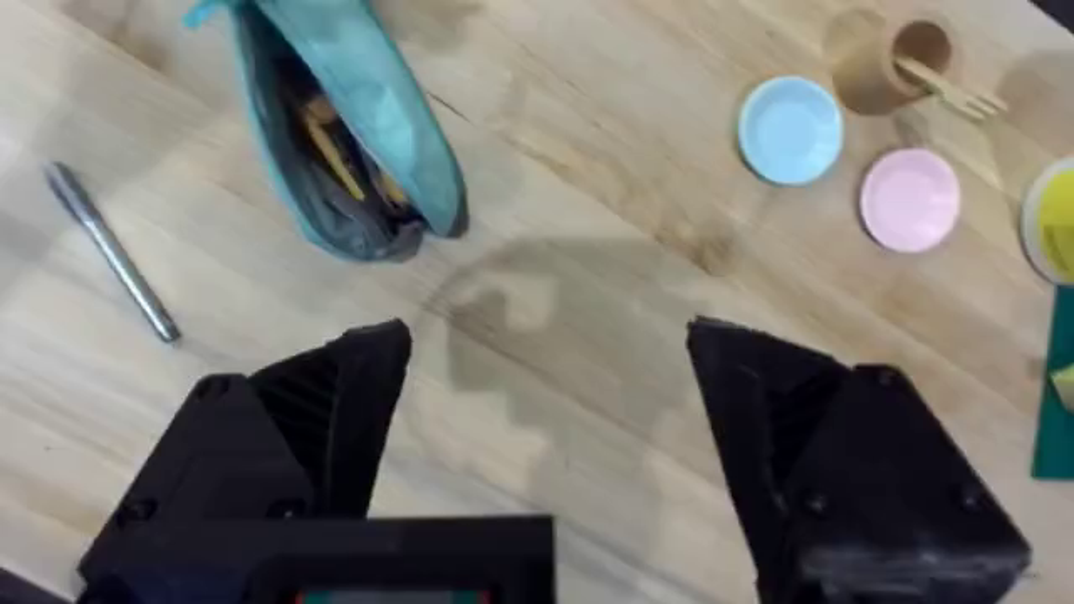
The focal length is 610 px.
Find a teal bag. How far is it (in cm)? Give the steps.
Location: (323, 34)
Edges: (264, 154), (412, 74)
Size in pixels = √((412 − 264)² + (154 − 74)²) = 168 px
Physical size ≈ 10.1 cm
Distance = focal length × physical size ÷ size in pixels = 610 × 10.1 ÷ 168 = 36.7 cm
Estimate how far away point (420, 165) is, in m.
0.366
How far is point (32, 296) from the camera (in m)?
0.425
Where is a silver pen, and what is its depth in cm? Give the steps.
Location: (69, 192)
Edges: (51, 165), (174, 341)
Size in pixels = √((174 − 51)² + (341 − 165)²) = 215 px
Physical size ≈ 14.2 cm
Distance = focal length × physical size ÷ size in pixels = 610 × 14.2 ÷ 215 = 40.3 cm
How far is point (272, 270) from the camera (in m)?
0.439
